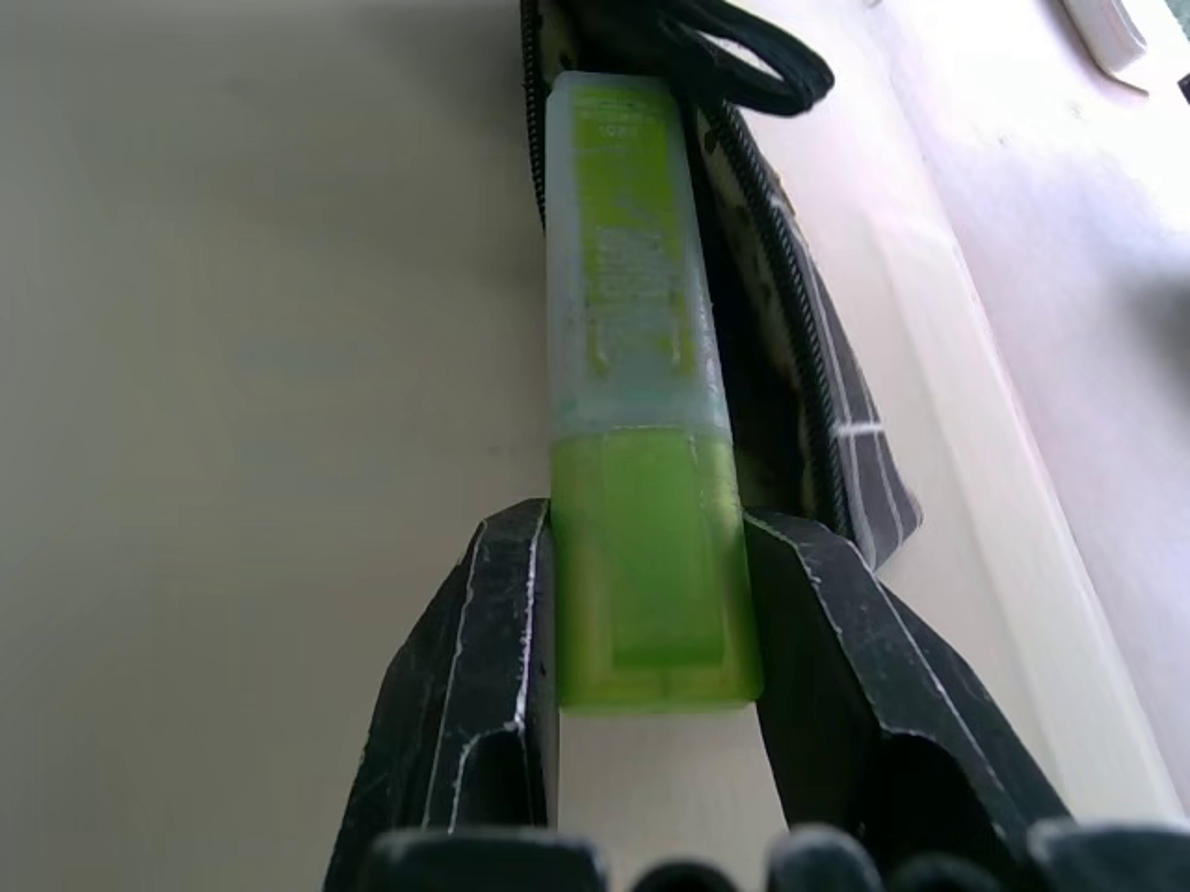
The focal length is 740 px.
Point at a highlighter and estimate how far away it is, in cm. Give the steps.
Pixel: (644, 391)
Edge pixels: (550, 394), (721, 385)
Size in pixels = √((721 - 550)² + (394 - 385)²) = 171 px
Real size ≈ 2.4 cm
Distance = focal length × real size / size in pixels = 740 × 2.4 / 171 = 10.4 cm
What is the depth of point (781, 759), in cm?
7.9
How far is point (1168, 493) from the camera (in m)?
0.299
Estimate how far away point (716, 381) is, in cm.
10.2
